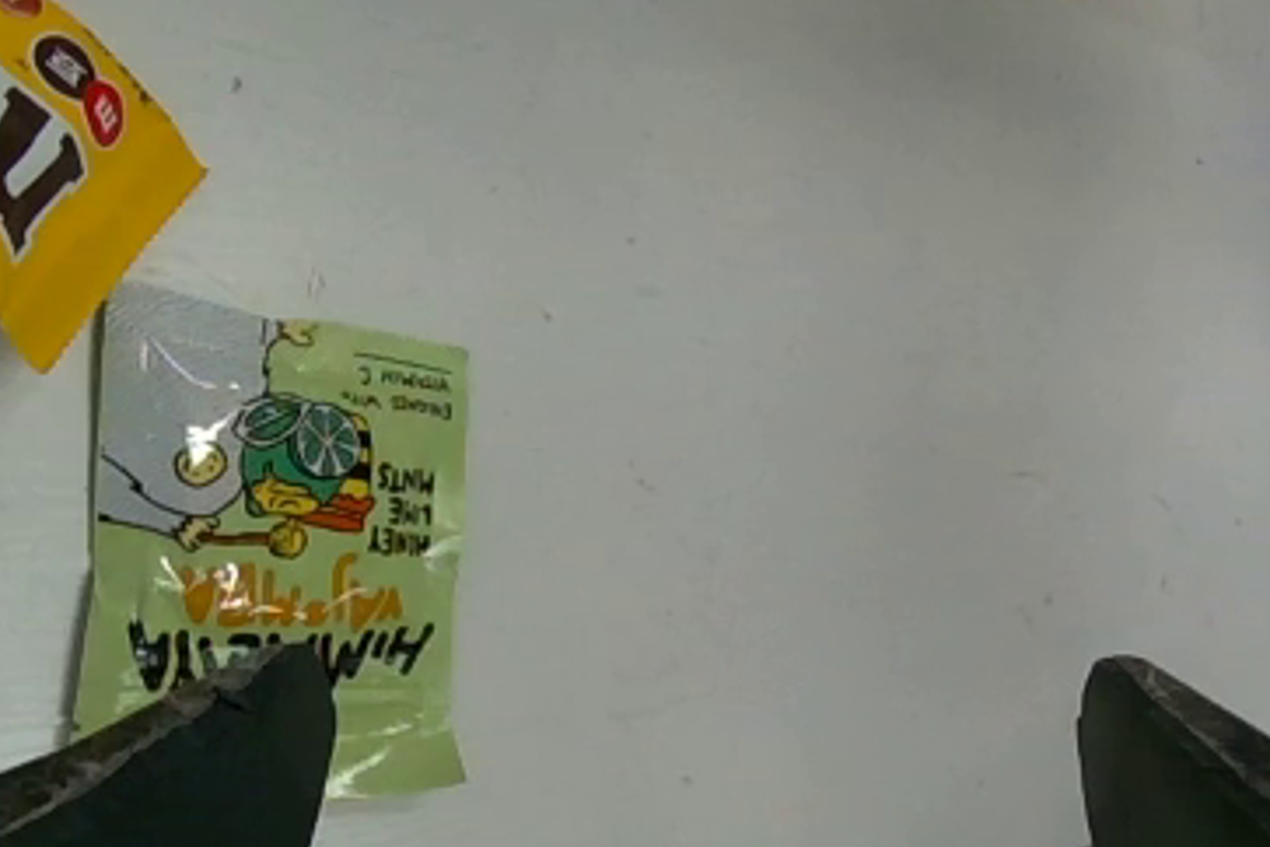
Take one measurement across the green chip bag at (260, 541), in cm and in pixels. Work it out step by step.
Actual span ≈ 8.5 cm
Opposite edges: (94, 530), (457, 556)
Span in pixels = √((457 - 94)² + (556 - 530)²) = 364 px
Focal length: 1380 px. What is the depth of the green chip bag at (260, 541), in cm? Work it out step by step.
Distance = focal length × actual span / span in pixels = 1380 × 8.5 / 364 = 32.2 cm
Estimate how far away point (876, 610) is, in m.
0.465
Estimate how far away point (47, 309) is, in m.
0.250
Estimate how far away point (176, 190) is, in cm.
28.2
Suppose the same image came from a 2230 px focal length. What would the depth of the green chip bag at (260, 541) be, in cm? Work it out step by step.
Distance = focal length × actual span / span in pixels = 2230 × 8.5 / 364 = 52.1 cm
